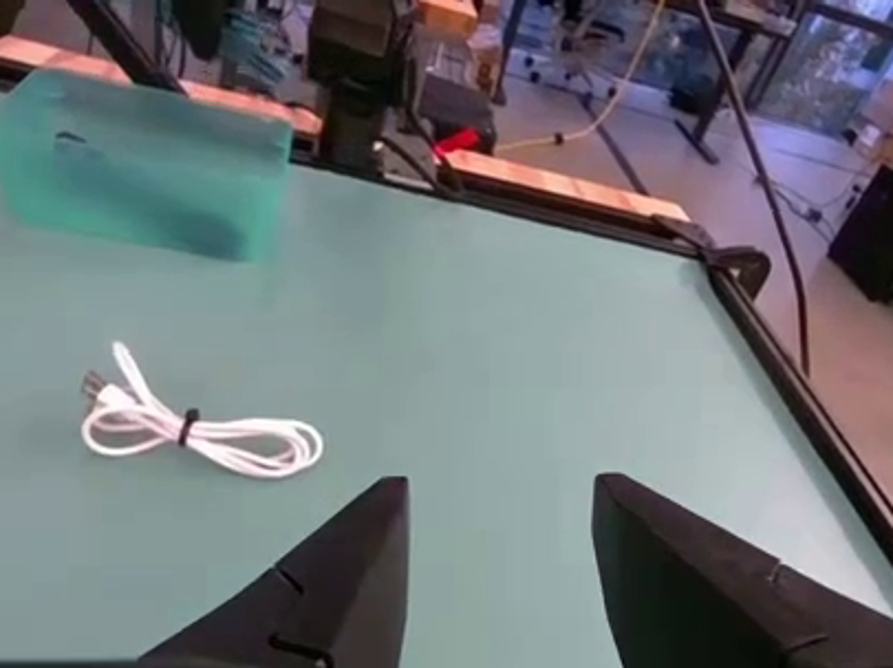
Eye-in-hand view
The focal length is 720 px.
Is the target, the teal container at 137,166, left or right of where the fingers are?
left
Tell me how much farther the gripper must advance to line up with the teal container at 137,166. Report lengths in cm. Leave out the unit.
38.1
